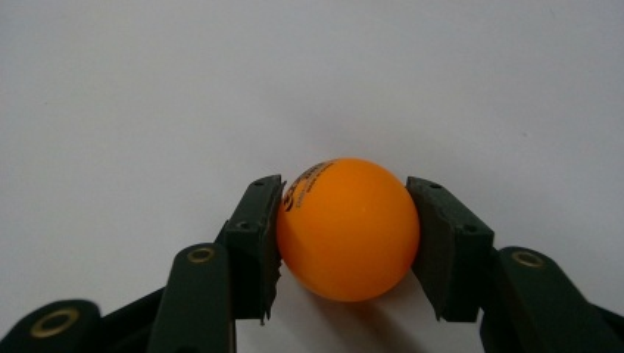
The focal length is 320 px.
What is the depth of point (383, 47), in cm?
16.3
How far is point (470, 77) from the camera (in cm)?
14.9
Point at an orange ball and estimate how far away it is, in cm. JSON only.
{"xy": [348, 216], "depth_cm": 6.9}
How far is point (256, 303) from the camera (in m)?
0.072
